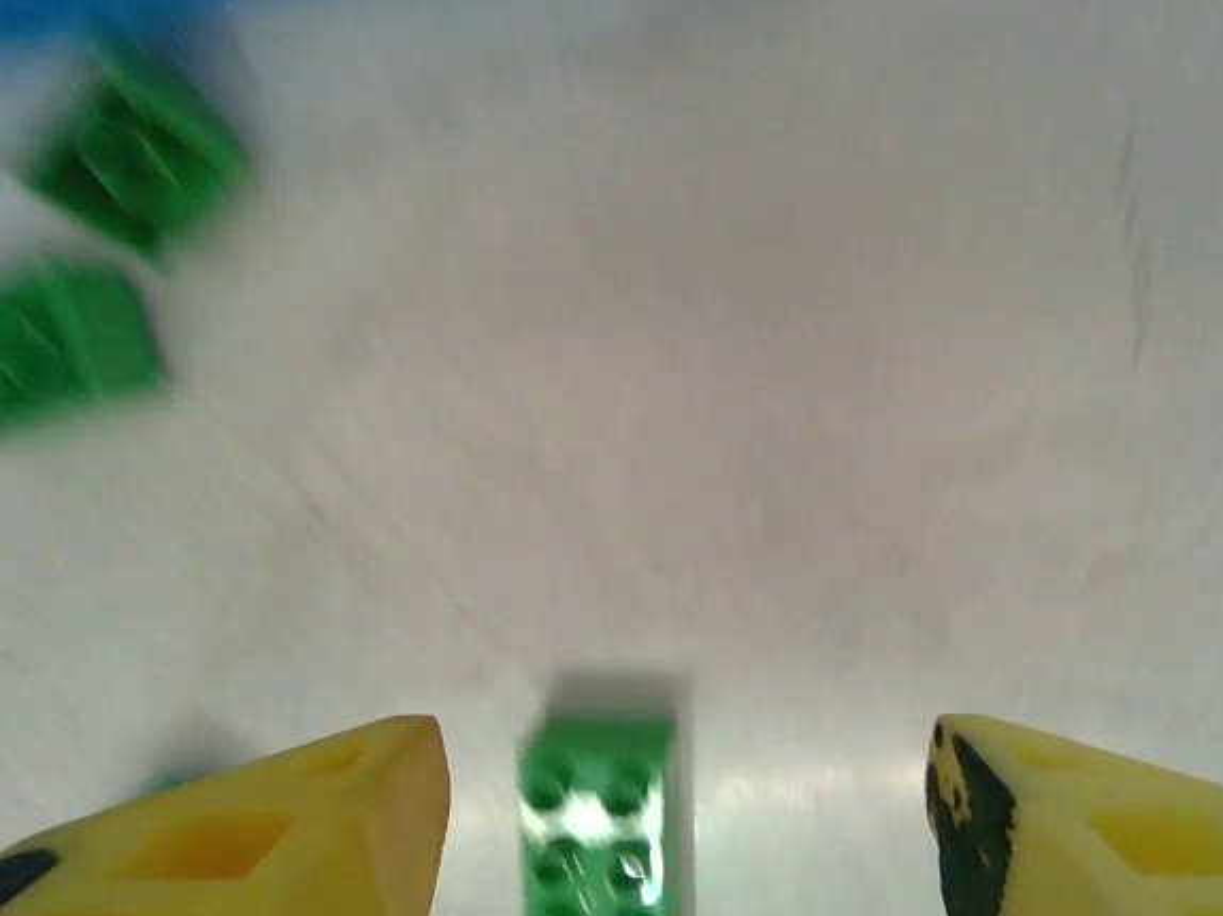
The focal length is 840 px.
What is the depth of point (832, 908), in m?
0.189
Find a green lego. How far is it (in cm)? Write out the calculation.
Position in the image: (599, 804)
Edges: (523, 835), (674, 835)
Apparent span = 674 - 523 = 151 px
True span ≈ 3.2 cm
Distance = focal length × true span / apparent span = 840 × 3.2 / 151 = 17.8 cm
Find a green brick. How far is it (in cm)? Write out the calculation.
Position in the image: (77, 346)
Edges: (46, 270), (83, 403)
Apparent span = √((83 - 46)² + (403 - 270)²) = 138 px
True span ≈ 2.9 cm
Distance = focal length × true span / apparent span = 840 × 2.9 / 138 = 17.7 cm
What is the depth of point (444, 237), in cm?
18.4
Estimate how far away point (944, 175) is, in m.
0.167
